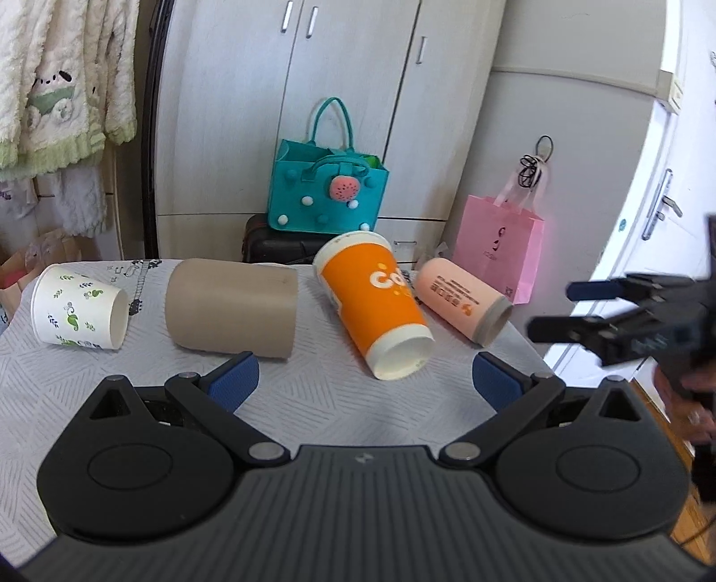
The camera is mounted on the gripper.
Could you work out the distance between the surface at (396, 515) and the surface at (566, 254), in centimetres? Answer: 89.3 centimetres.
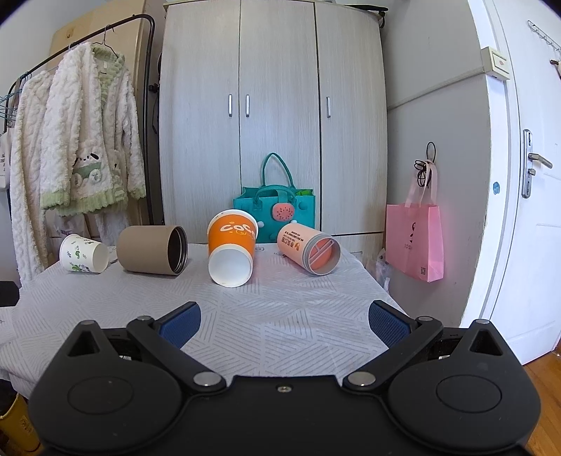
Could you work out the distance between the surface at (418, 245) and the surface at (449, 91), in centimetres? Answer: 54.9 centimetres.
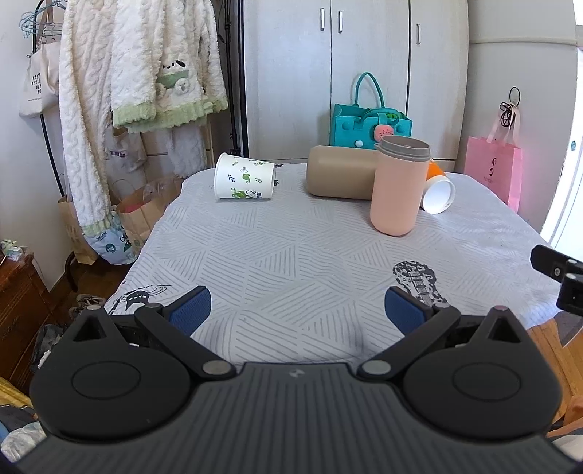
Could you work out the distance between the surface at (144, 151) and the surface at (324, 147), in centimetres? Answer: 106.7 centimetres.
